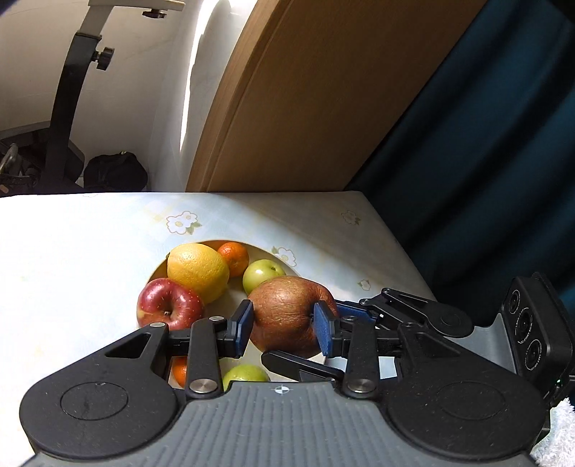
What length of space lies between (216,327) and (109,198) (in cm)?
29.0

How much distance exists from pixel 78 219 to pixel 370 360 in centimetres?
33.4

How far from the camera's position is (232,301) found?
28.2 cm

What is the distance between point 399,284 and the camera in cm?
43.8

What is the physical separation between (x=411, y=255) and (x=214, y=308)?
46.0 centimetres

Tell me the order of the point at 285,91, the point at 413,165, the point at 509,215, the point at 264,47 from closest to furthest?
the point at 264,47
the point at 285,91
the point at 509,215
the point at 413,165

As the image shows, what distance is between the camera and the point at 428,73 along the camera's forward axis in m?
0.349

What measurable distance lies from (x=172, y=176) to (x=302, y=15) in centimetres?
48.4

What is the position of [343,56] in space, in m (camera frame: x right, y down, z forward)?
(0.077, -0.241, 0.280)

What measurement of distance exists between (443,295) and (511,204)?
247 mm

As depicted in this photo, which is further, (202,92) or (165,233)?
(202,92)

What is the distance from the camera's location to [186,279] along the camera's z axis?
0.231 m

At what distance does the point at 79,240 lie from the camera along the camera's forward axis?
0.787 ft

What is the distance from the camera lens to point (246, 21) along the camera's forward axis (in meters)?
0.255

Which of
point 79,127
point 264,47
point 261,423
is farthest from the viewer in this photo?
point 79,127

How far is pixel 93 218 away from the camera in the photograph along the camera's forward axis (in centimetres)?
26.6

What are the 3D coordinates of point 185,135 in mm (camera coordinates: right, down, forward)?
(-198, -217, 488)

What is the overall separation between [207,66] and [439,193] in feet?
1.638

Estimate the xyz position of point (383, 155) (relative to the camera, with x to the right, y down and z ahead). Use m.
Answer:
(0.206, -0.181, 0.504)

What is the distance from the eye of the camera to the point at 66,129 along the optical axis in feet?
1.396

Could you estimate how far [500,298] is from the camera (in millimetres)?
399

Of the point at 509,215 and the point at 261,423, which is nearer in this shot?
the point at 261,423

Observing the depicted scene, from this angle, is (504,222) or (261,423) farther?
(504,222)
